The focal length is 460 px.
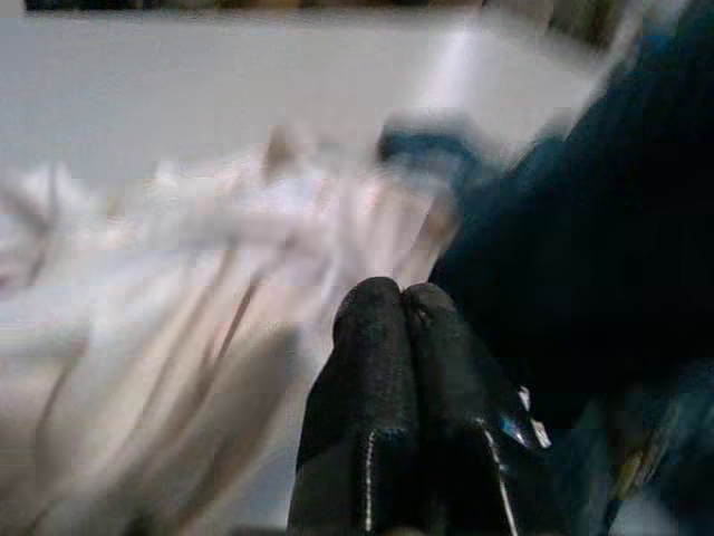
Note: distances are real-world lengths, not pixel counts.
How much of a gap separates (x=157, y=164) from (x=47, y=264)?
0.11 metres

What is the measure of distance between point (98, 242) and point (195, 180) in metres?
0.07

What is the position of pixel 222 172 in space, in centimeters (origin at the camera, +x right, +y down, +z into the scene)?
(-7.4, -5.1, 24.4)

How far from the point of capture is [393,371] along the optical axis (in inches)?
2.53

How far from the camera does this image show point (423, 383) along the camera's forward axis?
0.214 ft

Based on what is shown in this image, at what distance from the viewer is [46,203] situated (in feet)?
0.65

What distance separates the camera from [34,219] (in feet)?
0.62

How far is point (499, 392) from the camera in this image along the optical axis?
6.3 cm

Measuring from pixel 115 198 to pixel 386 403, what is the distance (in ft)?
0.70

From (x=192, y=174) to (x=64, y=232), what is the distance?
0.08 metres

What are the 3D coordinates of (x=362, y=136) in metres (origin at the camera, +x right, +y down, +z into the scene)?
(0.001, -0.099, 0.345)

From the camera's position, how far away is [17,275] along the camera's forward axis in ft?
0.55

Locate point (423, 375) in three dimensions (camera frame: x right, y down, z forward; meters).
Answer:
(0.009, 0.016, 0.066)

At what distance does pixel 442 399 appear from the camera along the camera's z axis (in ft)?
0.20

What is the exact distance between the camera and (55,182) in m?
0.22

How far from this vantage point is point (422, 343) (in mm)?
72

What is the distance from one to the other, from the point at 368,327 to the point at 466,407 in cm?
2.0
